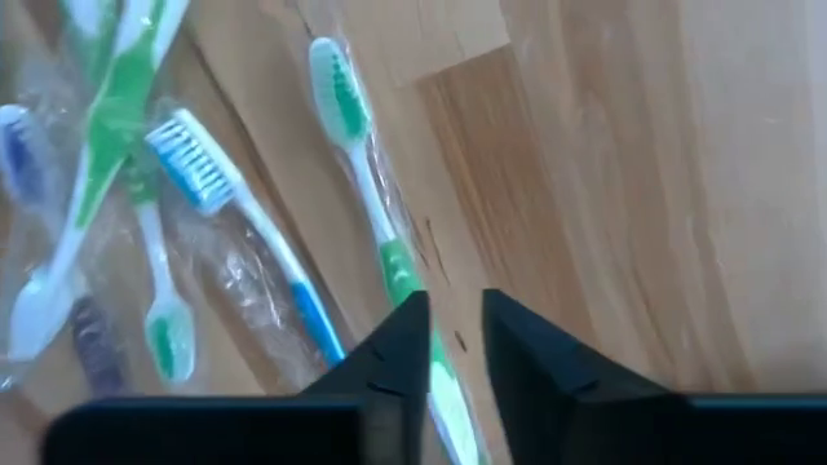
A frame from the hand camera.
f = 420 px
**Question:** To line the hand up with the blue-and-white toothbrush seen at (197,163), how far left or right, and how far up or down?
**Answer:** 3.2 in left, 1.2 in up

**Question:** how far ahead of the gripper tips is the blue-and-white toothbrush seen at (197,163) along its axis
**Answer:** about 1.4 in

